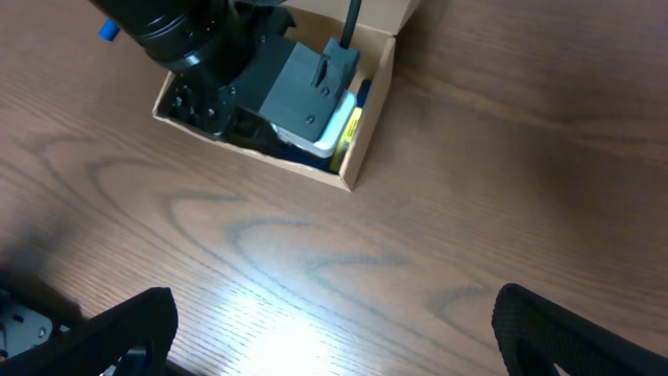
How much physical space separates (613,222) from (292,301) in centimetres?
34.2

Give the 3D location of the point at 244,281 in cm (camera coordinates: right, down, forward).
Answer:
(-9.7, 10.7, 38.1)

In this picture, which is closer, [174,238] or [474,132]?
[474,132]

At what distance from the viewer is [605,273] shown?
335mm

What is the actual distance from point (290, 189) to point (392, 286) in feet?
0.508

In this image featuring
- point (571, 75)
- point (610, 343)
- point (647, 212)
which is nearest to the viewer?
point (610, 343)

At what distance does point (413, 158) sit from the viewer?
37.6cm

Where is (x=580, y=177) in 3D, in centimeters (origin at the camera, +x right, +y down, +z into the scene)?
(26.1, -1.0, 35.1)

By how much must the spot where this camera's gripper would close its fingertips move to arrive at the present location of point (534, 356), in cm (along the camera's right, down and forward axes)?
(4.8, 0.5, -1.7)

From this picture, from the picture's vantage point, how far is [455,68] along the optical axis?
0.385m

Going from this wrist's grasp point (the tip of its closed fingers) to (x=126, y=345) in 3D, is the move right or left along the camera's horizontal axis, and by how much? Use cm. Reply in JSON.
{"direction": "left", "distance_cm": 4.5}

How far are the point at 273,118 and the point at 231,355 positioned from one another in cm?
28.9

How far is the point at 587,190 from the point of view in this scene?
348mm

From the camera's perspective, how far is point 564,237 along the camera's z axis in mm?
344

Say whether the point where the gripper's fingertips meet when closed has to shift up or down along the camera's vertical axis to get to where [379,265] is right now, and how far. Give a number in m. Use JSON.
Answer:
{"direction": "down", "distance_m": 0.050}

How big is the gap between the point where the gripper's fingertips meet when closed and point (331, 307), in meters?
0.286

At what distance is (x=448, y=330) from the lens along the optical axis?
0.346 meters

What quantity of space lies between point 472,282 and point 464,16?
0.301m

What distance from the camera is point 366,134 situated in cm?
33.4

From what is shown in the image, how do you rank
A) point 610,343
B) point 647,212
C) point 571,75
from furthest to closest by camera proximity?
point 571,75 → point 647,212 → point 610,343

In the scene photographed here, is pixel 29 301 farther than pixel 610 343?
Yes

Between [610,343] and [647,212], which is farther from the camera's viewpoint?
[647,212]

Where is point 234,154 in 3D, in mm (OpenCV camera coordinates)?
(-115, -39, 404)

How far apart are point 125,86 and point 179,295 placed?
0.905 ft

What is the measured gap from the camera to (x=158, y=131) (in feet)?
1.383

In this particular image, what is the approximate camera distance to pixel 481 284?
1.143 feet

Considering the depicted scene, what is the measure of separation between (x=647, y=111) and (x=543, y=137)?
0.352ft
